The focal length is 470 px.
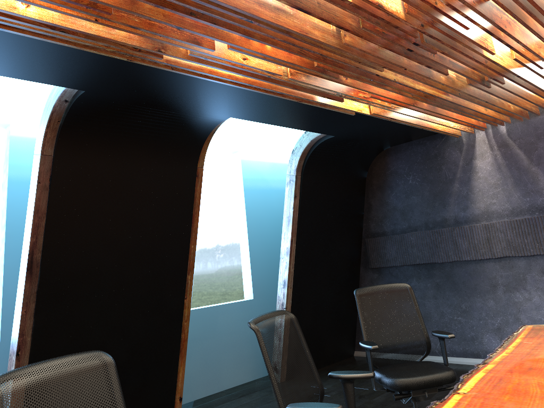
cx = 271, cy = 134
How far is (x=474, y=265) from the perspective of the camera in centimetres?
615

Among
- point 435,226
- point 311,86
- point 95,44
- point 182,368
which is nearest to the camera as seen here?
point 95,44

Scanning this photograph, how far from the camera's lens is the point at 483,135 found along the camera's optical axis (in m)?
6.26

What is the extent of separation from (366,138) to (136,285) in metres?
3.53

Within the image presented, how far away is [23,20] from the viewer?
251 centimetres

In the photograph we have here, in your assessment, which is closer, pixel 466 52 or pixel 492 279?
pixel 466 52

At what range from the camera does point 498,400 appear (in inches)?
83.0

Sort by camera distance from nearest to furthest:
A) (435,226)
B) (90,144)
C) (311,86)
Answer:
1. (311,86)
2. (90,144)
3. (435,226)

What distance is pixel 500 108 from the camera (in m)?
5.17

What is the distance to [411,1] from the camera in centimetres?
275

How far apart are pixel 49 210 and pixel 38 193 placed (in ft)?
0.57

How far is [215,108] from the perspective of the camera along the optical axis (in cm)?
456

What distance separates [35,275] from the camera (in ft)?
13.3

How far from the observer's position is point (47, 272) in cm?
410

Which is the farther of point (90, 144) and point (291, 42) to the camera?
point (90, 144)

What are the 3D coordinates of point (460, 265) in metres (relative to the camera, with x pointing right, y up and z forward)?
(2.54, -1.77, 6.28)

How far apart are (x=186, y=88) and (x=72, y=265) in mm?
1942

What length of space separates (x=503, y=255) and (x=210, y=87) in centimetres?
438

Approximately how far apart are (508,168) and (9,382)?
231 inches

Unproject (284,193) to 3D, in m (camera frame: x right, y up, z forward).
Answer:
(0.21, -0.99, 7.85)

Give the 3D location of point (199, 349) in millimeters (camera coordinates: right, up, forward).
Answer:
(-931, -2762, 5980)

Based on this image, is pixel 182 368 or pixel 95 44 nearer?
pixel 95 44

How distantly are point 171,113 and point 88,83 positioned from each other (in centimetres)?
100
